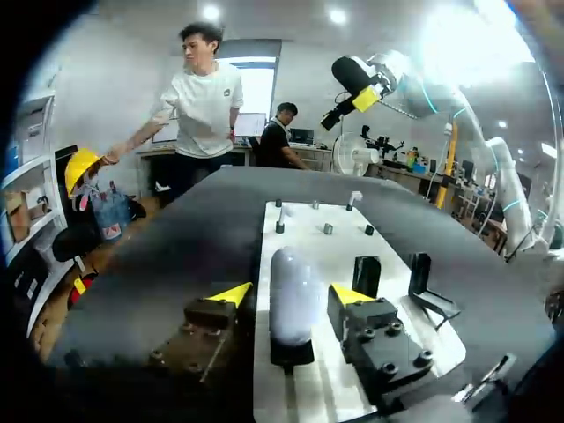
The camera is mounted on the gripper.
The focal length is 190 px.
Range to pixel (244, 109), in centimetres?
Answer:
248.9 centimetres
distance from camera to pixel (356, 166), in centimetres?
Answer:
113.7 centimetres
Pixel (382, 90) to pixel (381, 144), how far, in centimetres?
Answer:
168.1 centimetres
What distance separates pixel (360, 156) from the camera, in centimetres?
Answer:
108.3 centimetres
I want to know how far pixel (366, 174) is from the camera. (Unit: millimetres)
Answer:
1829 millimetres
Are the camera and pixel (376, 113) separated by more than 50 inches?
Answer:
yep
